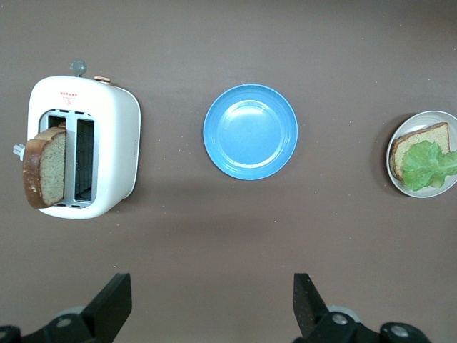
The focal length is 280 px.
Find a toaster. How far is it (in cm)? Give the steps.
Pixel: (101, 113)
Opposite edges: (83, 78), (83, 218)
Size in pixels = 218 − 78 = 140 px
Real size ≈ 21.6 cm
Depth = focal length × real size / size in pixels = 280 × 21.6 / 140 = 43.2 cm
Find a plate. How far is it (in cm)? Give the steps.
Pixel: (250, 126)
Opposite edges: (250, 84), (250, 179)
Size in pixels = 179 − 84 = 95 px
Real size ≈ 19.7 cm
Depth = focal length × real size / size in pixels = 280 × 19.7 / 95 = 58.1 cm
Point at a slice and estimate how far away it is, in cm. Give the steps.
Pixel: (43, 167)
Opposite edges: (44, 131), (44, 207)
Size in pixels = 207 − 131 = 76 px
Real size ≈ 10.6 cm
Depth = focal length × real size / size in pixels = 280 × 10.6 / 76 = 39.1 cm
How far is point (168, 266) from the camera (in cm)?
63.7
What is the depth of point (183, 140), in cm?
59.0
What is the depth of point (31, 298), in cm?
62.3
